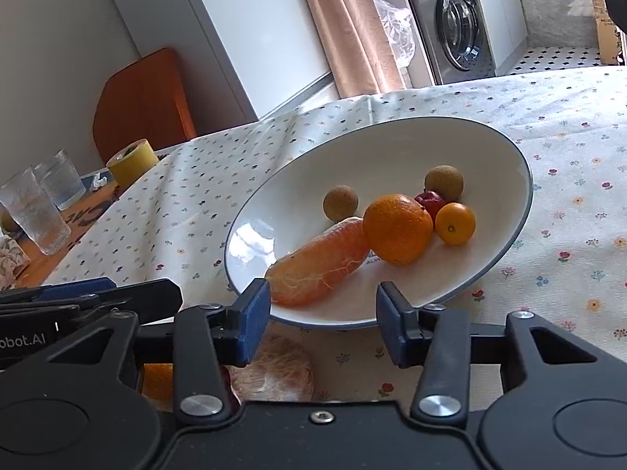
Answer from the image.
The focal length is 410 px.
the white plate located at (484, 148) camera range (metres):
0.268
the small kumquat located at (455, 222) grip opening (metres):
0.025
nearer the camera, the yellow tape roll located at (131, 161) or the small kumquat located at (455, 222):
small kumquat
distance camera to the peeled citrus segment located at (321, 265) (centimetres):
23.4
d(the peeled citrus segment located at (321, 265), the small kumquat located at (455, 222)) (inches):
3.2
